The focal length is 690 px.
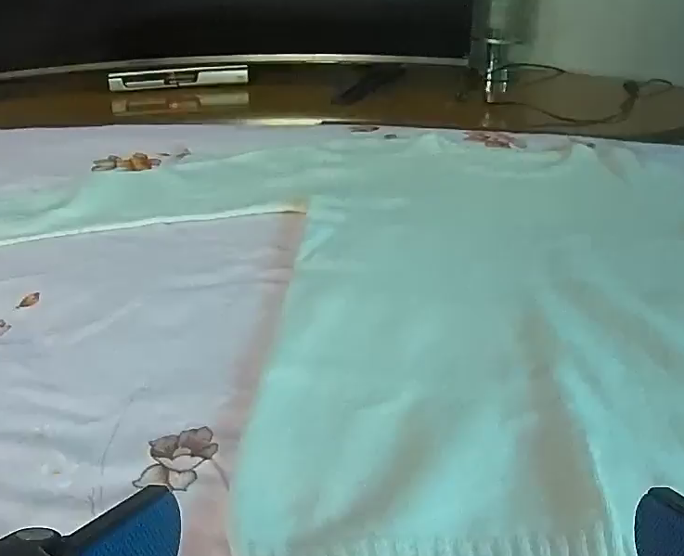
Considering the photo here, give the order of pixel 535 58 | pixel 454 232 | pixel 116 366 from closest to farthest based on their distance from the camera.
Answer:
pixel 116 366, pixel 454 232, pixel 535 58

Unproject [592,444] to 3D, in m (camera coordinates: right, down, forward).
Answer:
(0.124, 0.082, 0.325)

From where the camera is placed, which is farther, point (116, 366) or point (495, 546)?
point (116, 366)

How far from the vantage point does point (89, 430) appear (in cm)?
35.4

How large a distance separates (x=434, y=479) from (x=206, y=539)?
0.108 metres

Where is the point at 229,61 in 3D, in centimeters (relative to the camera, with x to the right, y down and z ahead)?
(-20.1, -38.1, 118.6)

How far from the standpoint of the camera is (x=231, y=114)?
1116mm

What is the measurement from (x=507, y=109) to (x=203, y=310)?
81.8 cm

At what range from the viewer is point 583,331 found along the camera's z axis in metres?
0.430

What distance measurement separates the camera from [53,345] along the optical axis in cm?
41.8

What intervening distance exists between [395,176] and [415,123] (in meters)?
0.433

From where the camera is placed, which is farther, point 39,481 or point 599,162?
point 599,162

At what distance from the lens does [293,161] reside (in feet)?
2.221

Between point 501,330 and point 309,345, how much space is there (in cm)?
12.2

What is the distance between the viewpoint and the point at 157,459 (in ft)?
1.105

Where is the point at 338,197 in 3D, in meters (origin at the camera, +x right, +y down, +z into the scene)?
(-0.004, -0.070, 0.605)

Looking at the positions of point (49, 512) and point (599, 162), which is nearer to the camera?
point (49, 512)

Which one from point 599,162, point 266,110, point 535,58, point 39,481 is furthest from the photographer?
point 535,58

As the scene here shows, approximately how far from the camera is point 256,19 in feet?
3.746

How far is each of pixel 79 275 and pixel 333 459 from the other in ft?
0.871

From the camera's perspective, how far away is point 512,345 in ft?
1.372

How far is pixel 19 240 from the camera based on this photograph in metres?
0.543

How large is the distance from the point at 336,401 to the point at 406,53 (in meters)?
0.908
